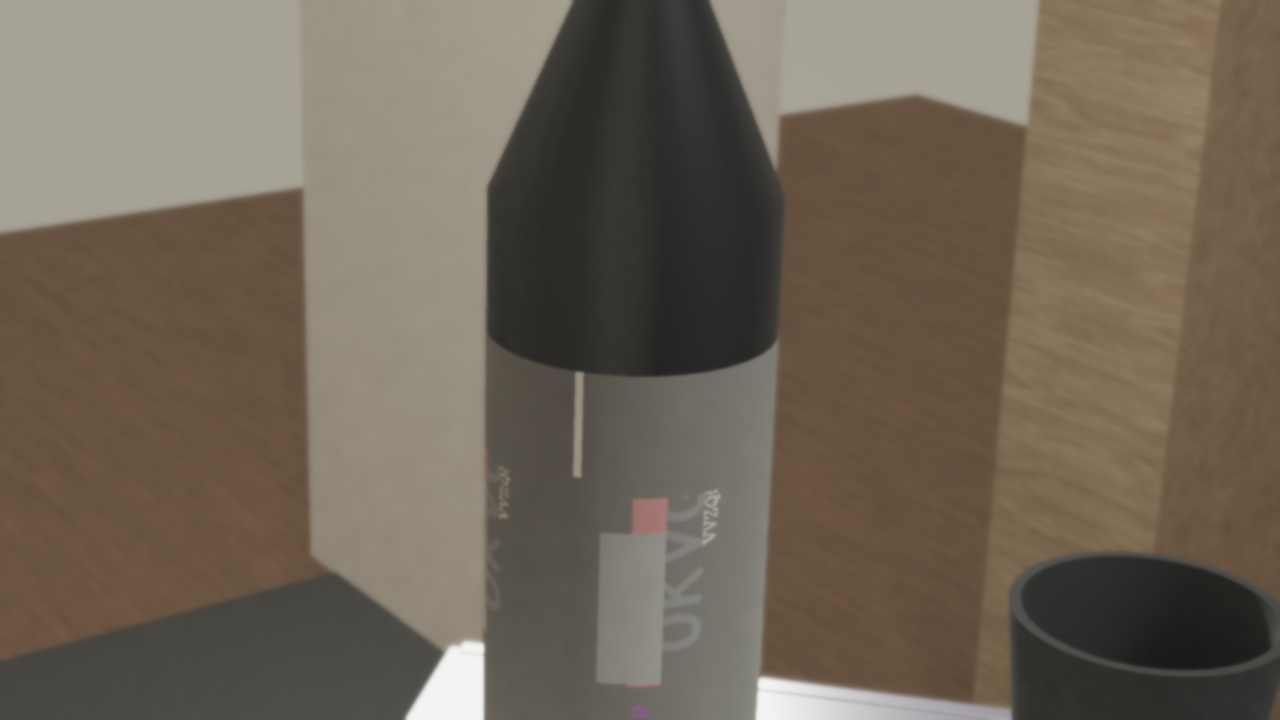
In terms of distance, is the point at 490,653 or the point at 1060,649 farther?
the point at 490,653

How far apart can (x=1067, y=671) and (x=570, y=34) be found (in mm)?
195

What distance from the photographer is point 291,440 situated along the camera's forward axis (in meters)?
4.03

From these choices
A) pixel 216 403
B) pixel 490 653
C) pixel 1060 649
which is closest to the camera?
pixel 1060 649

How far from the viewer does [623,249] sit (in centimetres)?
52.3

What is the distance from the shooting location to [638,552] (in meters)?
0.55

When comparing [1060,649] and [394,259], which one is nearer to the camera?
[1060,649]

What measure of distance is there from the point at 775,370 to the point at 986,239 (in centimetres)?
489.8

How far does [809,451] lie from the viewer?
13.304 ft

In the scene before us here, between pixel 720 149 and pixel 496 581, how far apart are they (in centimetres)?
13.1

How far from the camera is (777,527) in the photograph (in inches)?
146.81

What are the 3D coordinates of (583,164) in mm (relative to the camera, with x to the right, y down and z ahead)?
(-14, -47, 525)

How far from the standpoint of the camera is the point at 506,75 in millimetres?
2834

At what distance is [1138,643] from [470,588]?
8.562 ft

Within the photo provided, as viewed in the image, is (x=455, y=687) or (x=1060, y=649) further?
(x=455, y=687)

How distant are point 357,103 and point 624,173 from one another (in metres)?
2.69

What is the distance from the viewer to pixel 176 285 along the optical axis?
485.3 cm

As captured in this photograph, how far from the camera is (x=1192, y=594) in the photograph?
0.57 metres

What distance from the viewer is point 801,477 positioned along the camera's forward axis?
3.94m

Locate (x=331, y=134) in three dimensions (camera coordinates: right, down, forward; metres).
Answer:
(-0.455, -0.333, 3.245)

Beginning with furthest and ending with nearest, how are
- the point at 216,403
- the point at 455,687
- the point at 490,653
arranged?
the point at 216,403
the point at 455,687
the point at 490,653

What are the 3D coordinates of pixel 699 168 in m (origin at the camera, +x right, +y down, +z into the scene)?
(0.014, -0.046, 0.526)

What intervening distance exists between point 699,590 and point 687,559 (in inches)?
0.40
